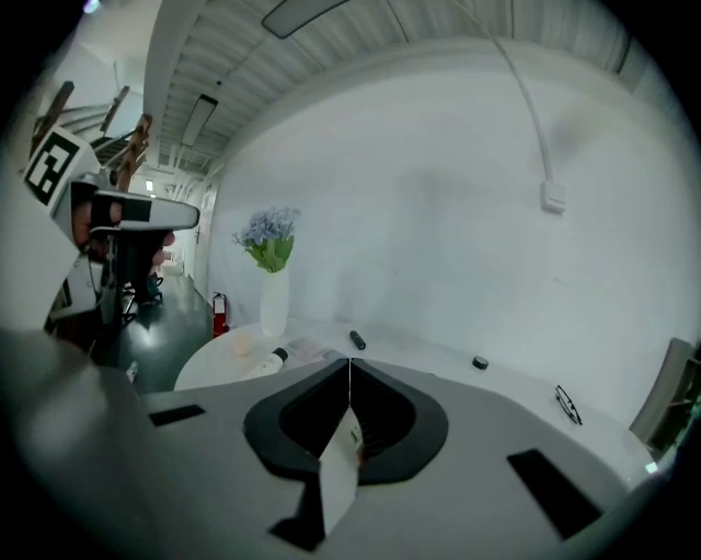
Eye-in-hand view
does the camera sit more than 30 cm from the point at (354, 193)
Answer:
Yes
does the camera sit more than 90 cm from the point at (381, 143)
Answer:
No
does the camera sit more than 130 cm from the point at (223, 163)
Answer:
Yes
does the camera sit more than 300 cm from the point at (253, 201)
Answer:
No
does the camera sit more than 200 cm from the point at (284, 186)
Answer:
No
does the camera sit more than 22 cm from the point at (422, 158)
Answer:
Yes
